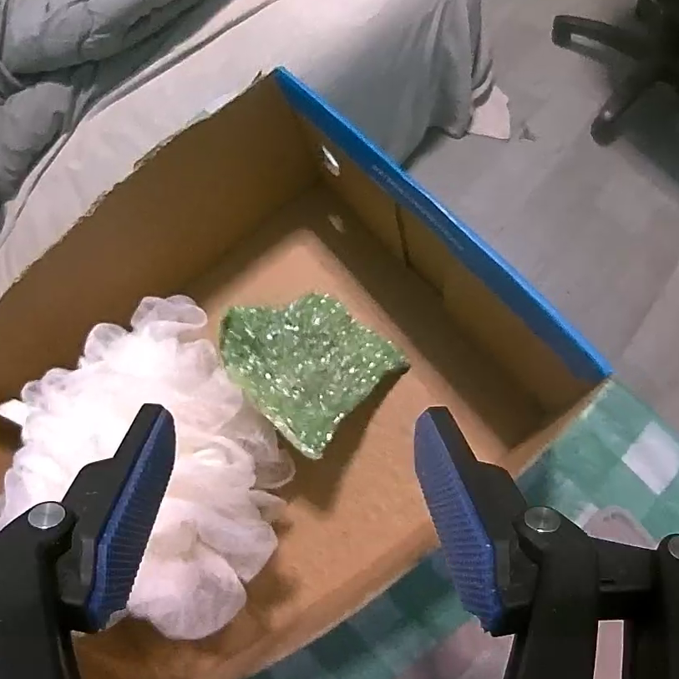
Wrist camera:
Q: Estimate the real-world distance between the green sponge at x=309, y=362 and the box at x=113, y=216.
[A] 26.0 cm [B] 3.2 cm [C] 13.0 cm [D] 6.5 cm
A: C
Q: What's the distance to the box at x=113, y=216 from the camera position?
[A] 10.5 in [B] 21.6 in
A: A
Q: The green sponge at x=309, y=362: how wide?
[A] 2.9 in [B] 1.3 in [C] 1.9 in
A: A
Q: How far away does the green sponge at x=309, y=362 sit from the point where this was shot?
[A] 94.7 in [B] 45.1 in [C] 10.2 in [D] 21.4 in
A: C
